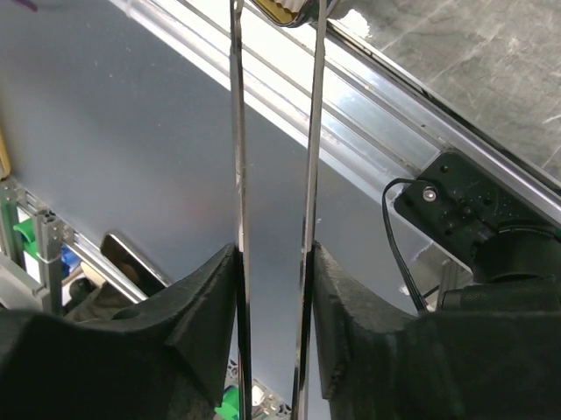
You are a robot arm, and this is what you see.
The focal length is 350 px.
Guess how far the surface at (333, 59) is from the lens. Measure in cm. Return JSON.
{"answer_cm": 26.5}

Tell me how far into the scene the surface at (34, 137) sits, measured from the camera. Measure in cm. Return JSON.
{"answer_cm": 51.6}

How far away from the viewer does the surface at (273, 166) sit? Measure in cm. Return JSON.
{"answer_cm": 34.1}

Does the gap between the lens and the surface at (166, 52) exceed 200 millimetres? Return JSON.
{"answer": true}

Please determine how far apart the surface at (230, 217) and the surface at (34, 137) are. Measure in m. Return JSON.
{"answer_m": 0.355}

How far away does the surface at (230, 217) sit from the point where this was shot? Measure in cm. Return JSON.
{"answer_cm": 40.3}

